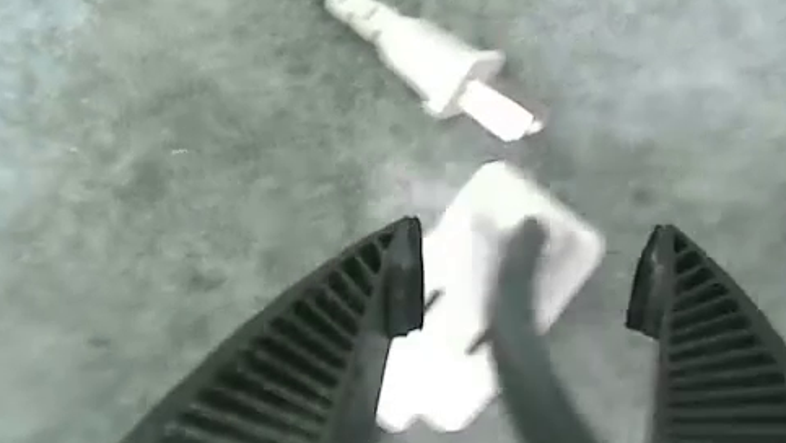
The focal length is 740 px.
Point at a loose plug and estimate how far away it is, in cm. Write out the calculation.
Pixel: (425, 62)
Edge pixels: (416, 92), (444, 30)
Span in pixels = sqrt((444 - 416)^2 + (92 - 30)^2) = 68 px
Real span: about 1.6 cm
Depth = focal length * real span / span in pixels = 740 * 1.6 / 68 = 17.4 cm
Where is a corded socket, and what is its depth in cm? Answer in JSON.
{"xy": [557, 254], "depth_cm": 16.2}
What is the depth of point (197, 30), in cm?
18.8
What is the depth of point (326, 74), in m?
0.182
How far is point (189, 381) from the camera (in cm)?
8.8
